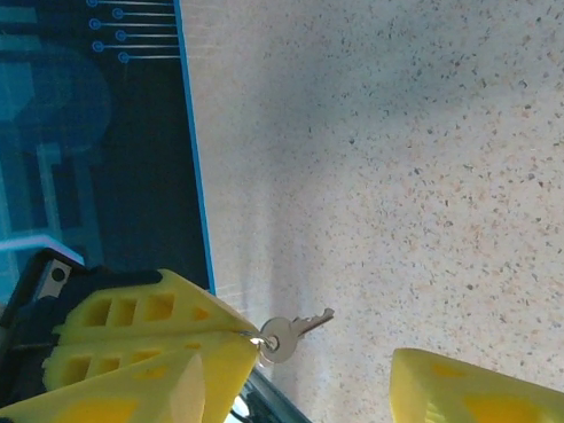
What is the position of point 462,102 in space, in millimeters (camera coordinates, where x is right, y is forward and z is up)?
(95, 233, 57)

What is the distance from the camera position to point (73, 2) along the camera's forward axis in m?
0.74

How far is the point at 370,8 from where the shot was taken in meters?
0.29

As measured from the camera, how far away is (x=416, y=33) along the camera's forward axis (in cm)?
25.5

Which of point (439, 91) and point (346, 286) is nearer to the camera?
point (439, 91)

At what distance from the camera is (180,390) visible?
0.08 meters

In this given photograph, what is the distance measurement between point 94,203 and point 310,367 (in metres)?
0.49

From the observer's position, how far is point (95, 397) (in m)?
0.07

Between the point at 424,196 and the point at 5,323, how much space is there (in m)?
0.22

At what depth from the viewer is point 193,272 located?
2.767 feet

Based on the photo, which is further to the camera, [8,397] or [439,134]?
[439,134]

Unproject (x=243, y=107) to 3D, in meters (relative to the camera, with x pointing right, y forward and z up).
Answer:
(-0.045, 0.526, 0.123)

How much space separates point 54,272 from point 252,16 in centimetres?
36.4

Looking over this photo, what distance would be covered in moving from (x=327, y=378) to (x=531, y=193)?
28.8cm

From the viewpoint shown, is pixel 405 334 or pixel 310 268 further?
pixel 310 268

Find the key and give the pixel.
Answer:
(297, 329)

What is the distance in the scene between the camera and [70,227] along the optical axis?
754 mm

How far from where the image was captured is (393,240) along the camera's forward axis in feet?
0.99
